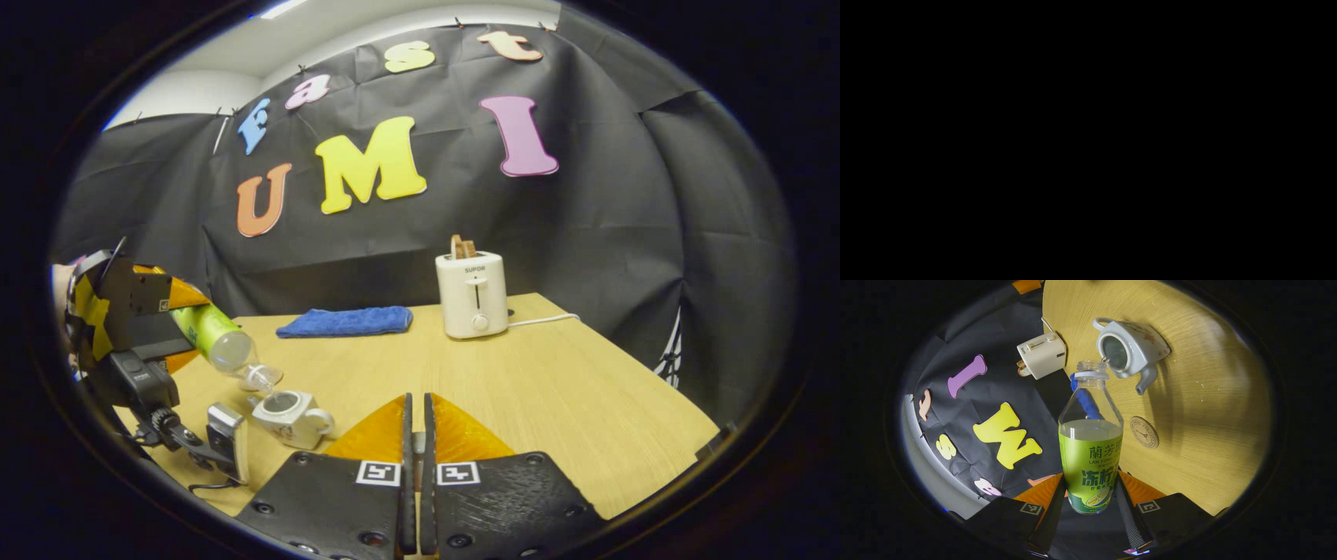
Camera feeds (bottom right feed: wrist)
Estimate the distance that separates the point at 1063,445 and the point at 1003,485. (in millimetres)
874 mm
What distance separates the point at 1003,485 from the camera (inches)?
23.3 in
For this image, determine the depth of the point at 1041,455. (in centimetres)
59.4 cm
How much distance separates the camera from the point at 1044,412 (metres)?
0.541 m
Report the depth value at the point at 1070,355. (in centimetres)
39.3 cm
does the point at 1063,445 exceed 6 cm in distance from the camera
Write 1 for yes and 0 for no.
1
